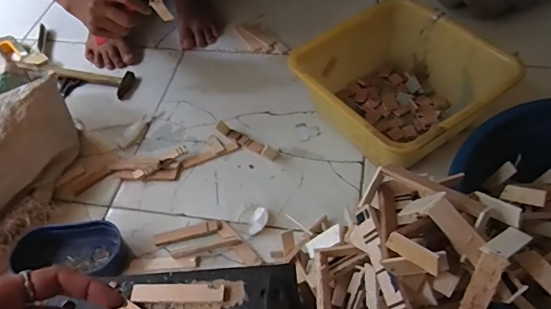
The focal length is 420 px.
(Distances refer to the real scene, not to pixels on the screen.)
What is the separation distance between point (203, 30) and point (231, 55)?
3.53 inches

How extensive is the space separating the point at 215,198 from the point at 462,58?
1.484 feet

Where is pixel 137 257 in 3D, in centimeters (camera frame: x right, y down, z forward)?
(-20.7, 15.4, 63.0)

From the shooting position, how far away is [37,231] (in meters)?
0.632

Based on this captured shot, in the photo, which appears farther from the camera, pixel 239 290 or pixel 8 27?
pixel 8 27

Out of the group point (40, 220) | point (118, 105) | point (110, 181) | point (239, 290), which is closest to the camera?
point (239, 290)

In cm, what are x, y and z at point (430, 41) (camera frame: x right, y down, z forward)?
(26.5, -19.3, 72.9)

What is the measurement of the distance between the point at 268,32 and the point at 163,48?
9.15 inches

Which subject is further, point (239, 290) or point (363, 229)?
point (239, 290)

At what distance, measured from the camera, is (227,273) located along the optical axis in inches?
18.40

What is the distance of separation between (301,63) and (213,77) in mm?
223

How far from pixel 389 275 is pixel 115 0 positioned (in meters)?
0.560

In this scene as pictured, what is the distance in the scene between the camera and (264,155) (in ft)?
2.358

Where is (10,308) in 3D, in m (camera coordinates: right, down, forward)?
(-0.168, 0.097, 0.266)

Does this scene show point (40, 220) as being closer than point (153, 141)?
Yes

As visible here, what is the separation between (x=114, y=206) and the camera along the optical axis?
0.685 meters

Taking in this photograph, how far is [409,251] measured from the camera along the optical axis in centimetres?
34.1

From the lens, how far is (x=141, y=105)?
822 mm

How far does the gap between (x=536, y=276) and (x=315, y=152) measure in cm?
40.6

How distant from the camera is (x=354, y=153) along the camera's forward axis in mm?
700

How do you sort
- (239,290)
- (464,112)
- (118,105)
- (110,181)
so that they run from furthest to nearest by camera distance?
(118,105) > (110,181) > (464,112) > (239,290)

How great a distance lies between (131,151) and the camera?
0.757 m

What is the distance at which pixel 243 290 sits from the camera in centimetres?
44.8
